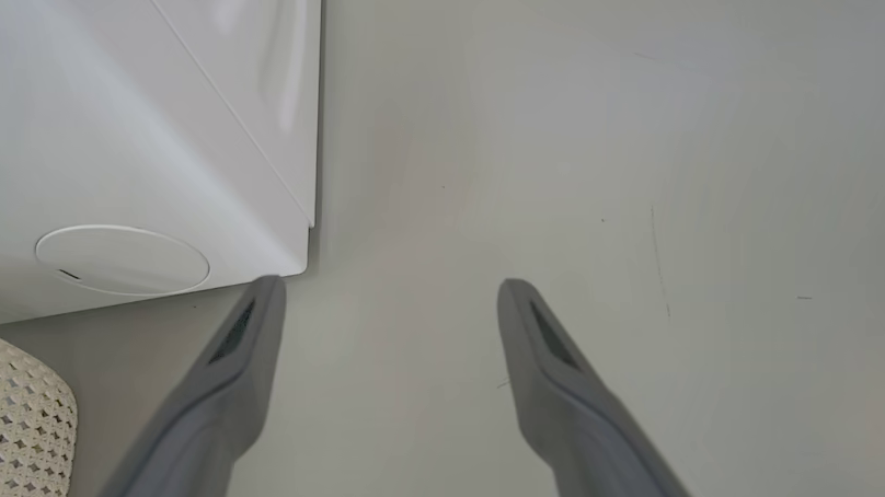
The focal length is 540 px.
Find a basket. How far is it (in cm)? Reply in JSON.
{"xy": [3, 425], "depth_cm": 32.5}
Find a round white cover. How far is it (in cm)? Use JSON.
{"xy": [123, 259], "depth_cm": 35.0}
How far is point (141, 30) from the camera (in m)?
0.236
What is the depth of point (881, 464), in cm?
24.5
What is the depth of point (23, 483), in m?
0.331
